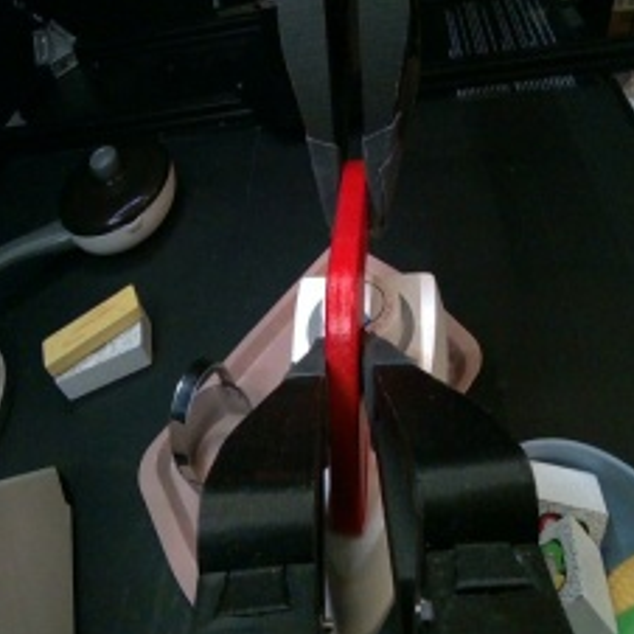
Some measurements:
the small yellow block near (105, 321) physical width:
2.1 cm
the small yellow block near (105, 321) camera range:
30.7 cm
